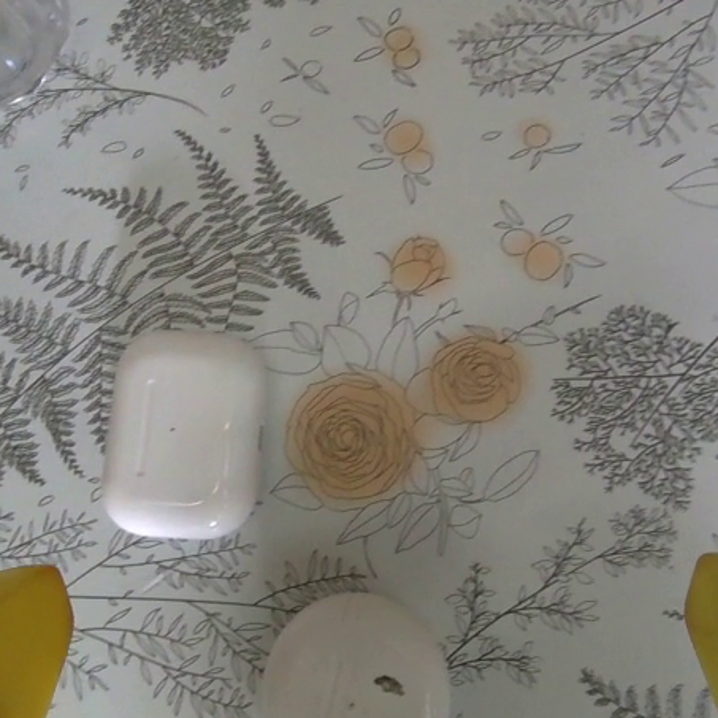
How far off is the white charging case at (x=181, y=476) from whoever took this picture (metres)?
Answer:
Around 0.169 m.
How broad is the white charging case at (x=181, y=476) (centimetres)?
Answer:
It measures about 4.2 cm.
